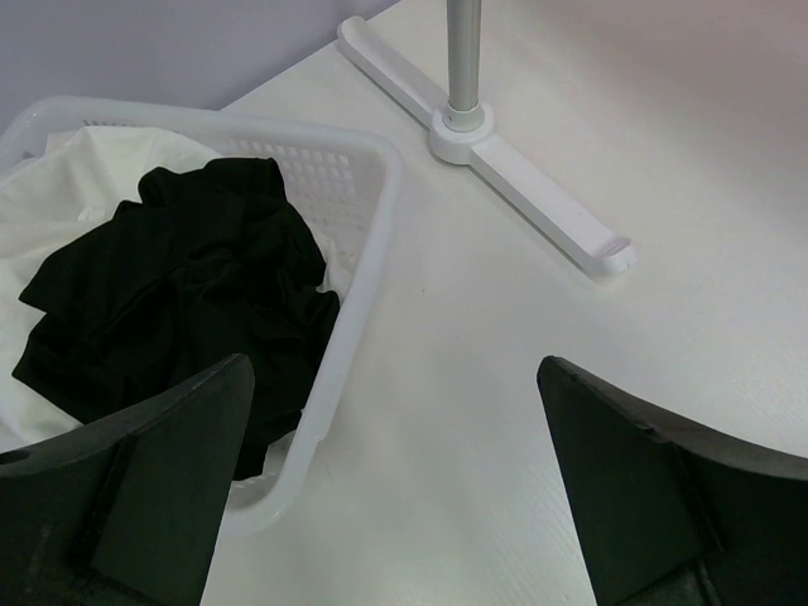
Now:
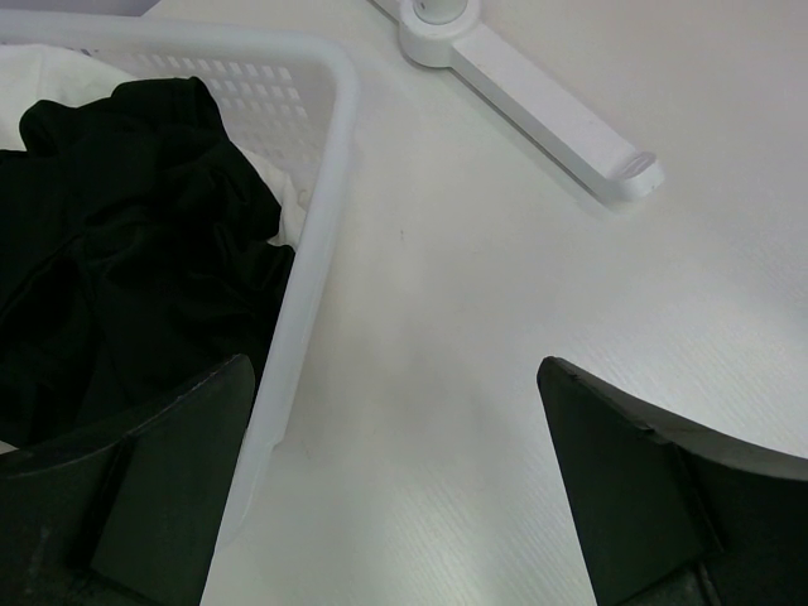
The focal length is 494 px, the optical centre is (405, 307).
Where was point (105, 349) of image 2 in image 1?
[186, 357]
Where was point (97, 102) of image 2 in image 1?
[194, 172]
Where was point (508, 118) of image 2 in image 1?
[513, 206]
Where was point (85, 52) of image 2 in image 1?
[187, 135]
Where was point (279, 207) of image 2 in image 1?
[324, 263]
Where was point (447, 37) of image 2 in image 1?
[468, 142]
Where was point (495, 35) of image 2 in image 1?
[505, 143]
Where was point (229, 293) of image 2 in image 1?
[286, 322]
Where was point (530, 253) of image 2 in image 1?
[529, 313]
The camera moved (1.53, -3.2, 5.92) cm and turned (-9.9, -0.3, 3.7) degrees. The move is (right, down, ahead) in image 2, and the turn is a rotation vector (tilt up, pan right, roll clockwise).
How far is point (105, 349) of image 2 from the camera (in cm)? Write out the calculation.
Match in image 1: (186, 357)
Lens distortion: small
Without the rotation = (186, 357) rotated by (9.9, 0.3, -3.7) degrees = (191, 285)
Shift in x = 191 - 105 = 86 px
Pixels from centre = 191 - 405 = -214 px
Depth = (focal length · move right - pixels from centre · move ahead) / shift = (494 · 1.53 - (-214) · 5.92) / 86 = (755.82 - (-1266.88)) / 86 = 2022.7 / 86 = 23.5 cm
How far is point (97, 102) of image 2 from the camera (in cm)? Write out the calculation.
Match in image 1: (194, 172)
Lens distortion: small
Without the rotation = (194, 172) rotated by (9.9, 0.3, -3.7) degrees = (172, 90)
Shift in x = 172 - 97 = 75 px
Pixels from centre = 172 - 405 = -233 px
Depth = (focal length · move right - pixels from centre · move ahead) / shift = (494 · 1.53 - (-233) · 5.92) / 75 = (755.82 - (-1379.36)) / 75 = 2135.18 / 75 = 28.5 cm
